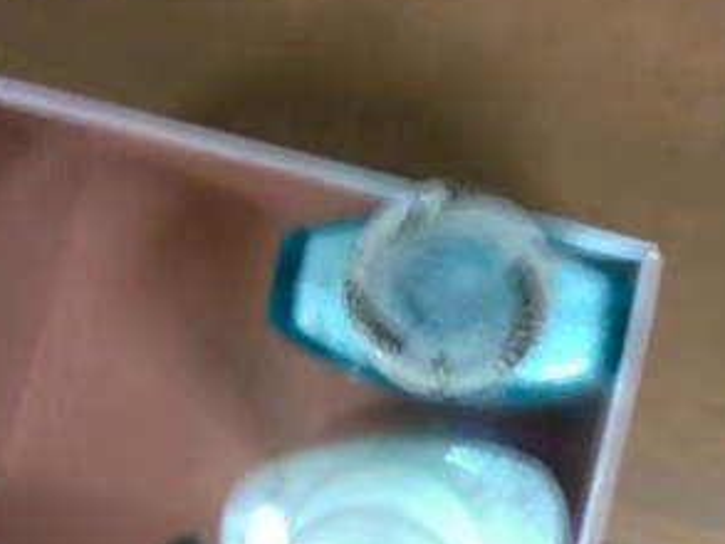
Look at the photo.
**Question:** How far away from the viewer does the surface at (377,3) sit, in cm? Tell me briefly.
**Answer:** The depth is 31.0 cm.

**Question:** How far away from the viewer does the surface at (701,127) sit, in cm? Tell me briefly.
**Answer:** The depth is 29.1 cm.

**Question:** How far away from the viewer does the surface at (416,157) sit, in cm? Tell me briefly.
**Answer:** The depth is 30.2 cm.

